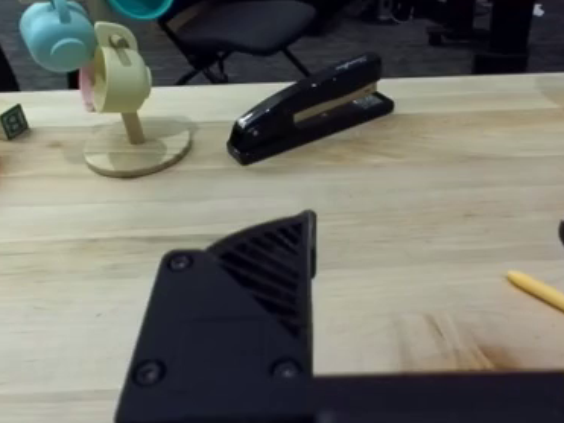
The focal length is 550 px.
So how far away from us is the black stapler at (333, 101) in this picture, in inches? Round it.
about 22 inches
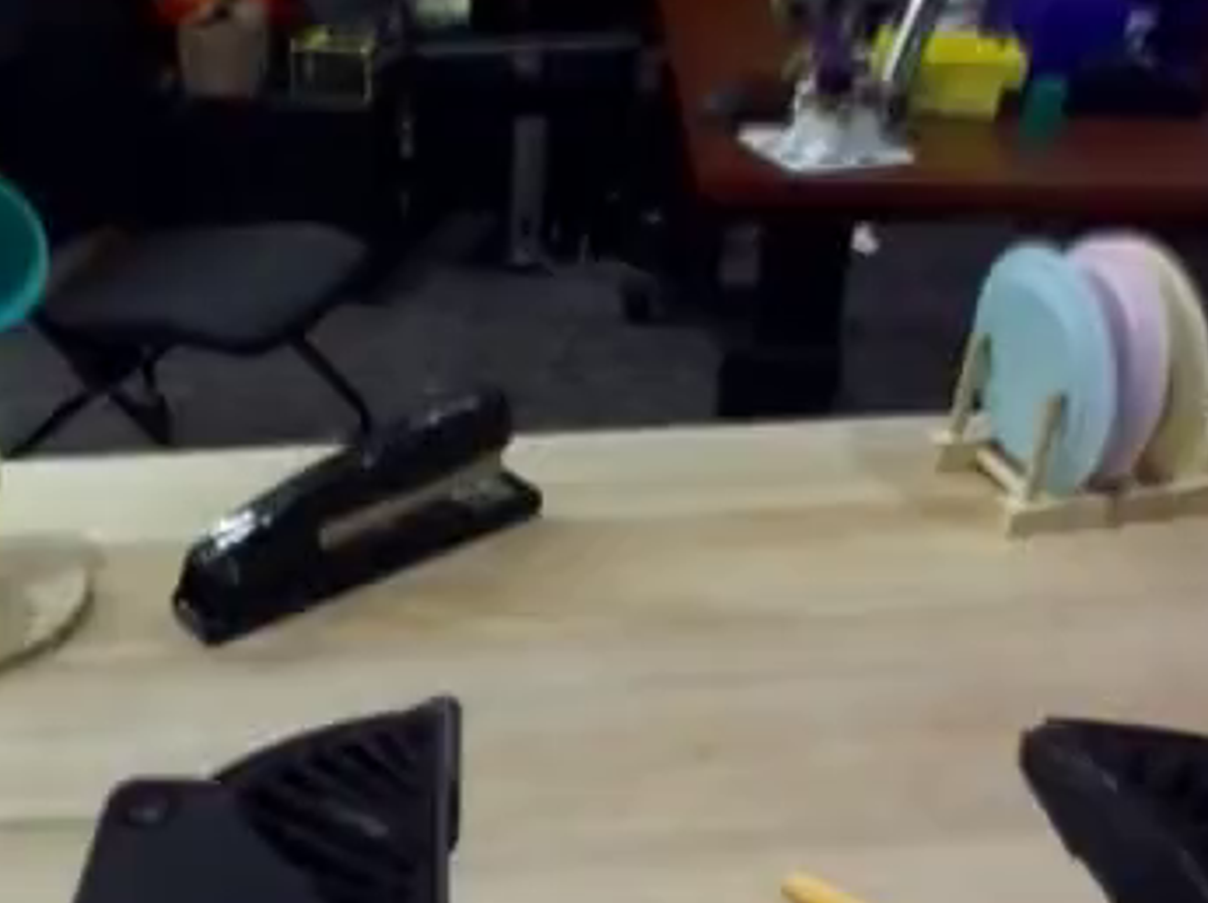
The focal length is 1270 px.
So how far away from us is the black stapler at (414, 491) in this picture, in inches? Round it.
about 23 inches
